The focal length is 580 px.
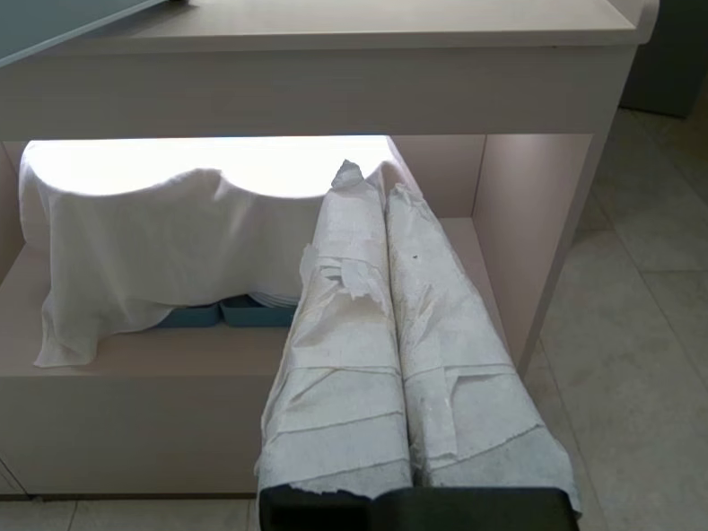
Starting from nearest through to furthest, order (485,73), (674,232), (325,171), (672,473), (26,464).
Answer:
(485,73)
(325,171)
(26,464)
(672,473)
(674,232)

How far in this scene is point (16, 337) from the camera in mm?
883

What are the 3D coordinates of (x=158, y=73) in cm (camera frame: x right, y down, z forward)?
(-17.7, -17.5, 51.9)

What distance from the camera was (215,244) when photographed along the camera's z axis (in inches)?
31.08

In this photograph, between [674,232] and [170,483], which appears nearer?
[170,483]

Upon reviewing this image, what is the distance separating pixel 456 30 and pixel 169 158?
44.4cm

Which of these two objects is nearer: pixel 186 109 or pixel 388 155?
pixel 186 109

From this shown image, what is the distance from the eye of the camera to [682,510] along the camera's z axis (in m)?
1.138

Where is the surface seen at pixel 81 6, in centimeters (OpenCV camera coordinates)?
(-22.1, -21.0, 45.8)

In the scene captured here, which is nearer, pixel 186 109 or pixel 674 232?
pixel 186 109

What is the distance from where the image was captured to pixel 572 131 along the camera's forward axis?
22.91 inches

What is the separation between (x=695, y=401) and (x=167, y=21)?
1303 mm

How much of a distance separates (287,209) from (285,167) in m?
0.065

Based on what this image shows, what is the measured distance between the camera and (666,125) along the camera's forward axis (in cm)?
201.6

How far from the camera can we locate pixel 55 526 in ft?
3.548

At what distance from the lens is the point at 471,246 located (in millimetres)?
1048

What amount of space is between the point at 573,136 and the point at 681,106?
5.858ft

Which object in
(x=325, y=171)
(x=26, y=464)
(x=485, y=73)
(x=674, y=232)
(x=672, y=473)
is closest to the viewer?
(x=485, y=73)

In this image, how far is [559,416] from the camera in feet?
4.123

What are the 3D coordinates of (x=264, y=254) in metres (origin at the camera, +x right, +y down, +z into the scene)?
(-0.122, -0.017, 0.793)

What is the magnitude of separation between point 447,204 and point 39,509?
96.0 centimetres

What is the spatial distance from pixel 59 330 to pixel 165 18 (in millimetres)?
525

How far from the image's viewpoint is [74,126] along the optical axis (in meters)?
0.555
